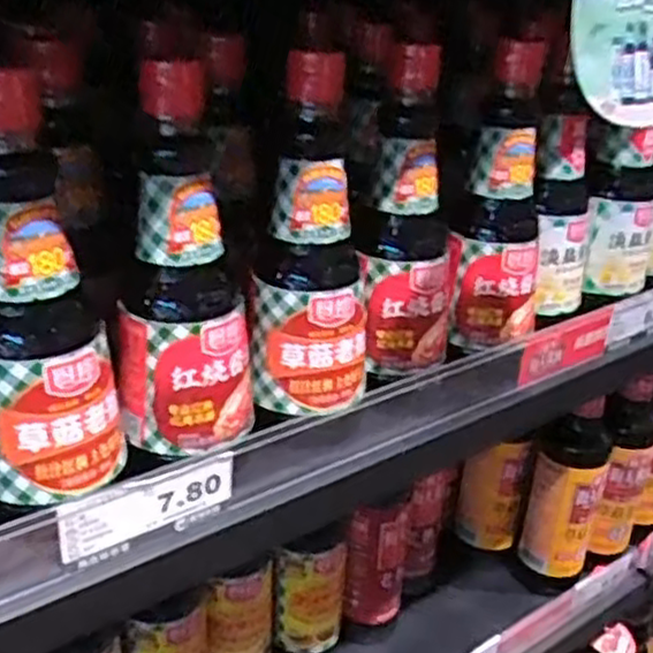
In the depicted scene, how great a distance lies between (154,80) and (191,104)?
21 millimetres

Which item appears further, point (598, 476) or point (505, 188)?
point (598, 476)

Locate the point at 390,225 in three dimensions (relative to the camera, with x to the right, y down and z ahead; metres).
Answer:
(0.038, -0.060, 0.483)

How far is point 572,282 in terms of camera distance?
593mm

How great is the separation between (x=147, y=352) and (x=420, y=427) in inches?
7.27

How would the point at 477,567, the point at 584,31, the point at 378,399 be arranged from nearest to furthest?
the point at 584,31 < the point at 378,399 < the point at 477,567

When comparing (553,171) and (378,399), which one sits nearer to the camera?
(378,399)

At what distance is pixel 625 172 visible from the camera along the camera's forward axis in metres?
0.62

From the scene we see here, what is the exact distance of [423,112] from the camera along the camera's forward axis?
1.496ft

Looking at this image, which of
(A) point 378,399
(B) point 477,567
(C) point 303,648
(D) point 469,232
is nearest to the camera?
(A) point 378,399

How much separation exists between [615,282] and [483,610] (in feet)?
1.09

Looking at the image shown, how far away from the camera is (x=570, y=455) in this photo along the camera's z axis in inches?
27.90

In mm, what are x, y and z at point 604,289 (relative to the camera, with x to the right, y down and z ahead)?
(216, -29, 635)

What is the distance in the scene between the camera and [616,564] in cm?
78.8

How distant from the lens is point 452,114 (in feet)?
2.26

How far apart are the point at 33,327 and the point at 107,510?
0.301 ft

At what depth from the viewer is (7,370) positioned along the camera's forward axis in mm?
349

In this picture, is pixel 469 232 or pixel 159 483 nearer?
pixel 159 483

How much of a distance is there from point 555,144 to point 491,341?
0.464ft

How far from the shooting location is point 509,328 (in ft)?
1.77

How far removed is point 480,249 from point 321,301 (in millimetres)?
137

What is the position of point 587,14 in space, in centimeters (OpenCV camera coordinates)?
(10.6, -12.6, 33.4)

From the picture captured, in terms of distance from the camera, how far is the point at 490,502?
2.495ft
